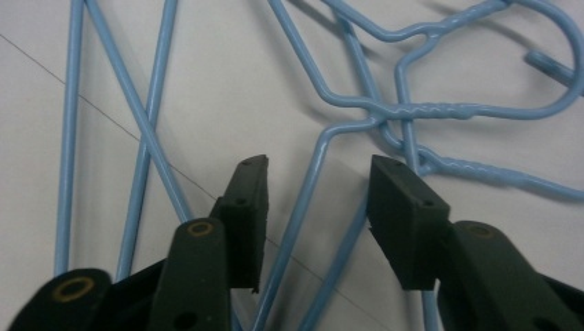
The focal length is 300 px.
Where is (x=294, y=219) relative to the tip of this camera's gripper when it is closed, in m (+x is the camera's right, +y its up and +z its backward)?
(-0.008, -0.013, -0.005)

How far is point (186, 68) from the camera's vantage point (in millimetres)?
127

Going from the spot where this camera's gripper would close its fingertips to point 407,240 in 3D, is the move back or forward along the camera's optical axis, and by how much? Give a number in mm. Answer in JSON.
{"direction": "back", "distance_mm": 41}

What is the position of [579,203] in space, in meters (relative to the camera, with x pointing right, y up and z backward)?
(0.114, -0.015, -0.117)

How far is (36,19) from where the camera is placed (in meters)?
0.132

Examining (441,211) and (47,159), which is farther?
(47,159)

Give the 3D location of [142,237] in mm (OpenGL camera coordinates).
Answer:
(-59, -29, -119)

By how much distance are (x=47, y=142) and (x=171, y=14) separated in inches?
2.98

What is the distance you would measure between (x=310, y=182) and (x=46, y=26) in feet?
0.443

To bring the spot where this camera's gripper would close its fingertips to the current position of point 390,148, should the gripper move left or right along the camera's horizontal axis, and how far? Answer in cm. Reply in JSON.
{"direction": "right", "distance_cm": 3.2}

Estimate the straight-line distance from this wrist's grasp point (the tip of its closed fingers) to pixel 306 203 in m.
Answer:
0.009

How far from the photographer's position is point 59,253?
0.118 m

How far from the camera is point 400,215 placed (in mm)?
75

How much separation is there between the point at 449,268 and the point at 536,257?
81 mm

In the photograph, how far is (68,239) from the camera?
0.119 metres

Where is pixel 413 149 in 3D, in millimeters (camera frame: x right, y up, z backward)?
(49, 6, -118)

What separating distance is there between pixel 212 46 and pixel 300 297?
11.0cm

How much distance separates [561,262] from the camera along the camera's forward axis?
0.376ft

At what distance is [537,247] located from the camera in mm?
115

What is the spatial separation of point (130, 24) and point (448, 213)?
14.3cm

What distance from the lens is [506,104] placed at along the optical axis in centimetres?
12.3

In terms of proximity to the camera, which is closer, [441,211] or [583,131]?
[441,211]

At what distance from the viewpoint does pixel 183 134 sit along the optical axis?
0.124 meters

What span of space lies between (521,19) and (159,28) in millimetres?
157
